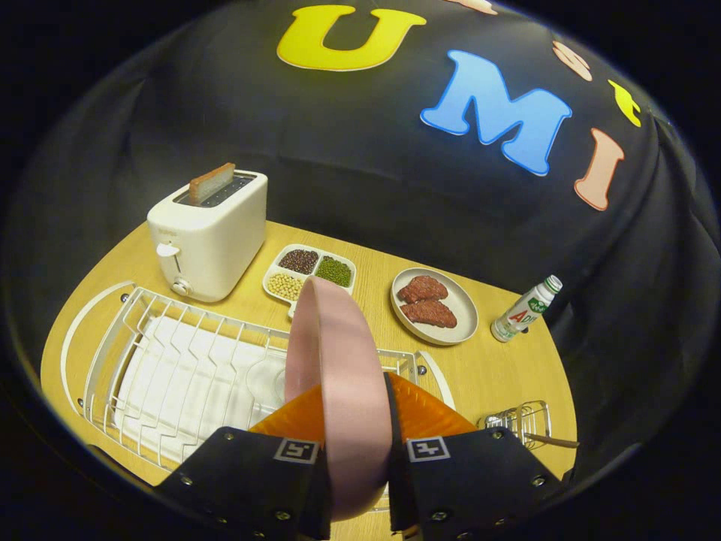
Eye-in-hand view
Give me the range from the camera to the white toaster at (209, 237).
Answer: About 26.9 centimeters.
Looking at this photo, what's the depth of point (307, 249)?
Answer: About 52.4 centimeters.
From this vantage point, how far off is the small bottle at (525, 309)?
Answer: About 39.3 centimeters.
